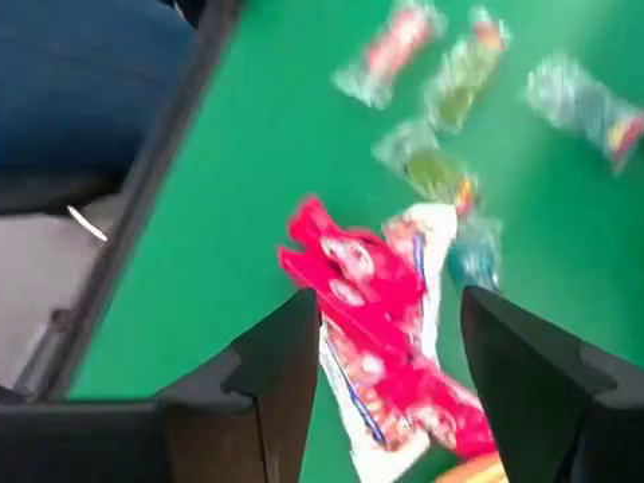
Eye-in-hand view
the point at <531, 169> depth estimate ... 25.5 cm
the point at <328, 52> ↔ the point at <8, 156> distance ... 32.6 cm
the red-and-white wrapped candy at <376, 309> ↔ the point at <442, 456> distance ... 9.6 cm
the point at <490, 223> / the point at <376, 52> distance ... 12.4 cm
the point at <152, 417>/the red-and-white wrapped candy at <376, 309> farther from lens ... the red-and-white wrapped candy at <376, 309>
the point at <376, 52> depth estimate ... 26.1 cm
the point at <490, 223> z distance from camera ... 25.3 cm
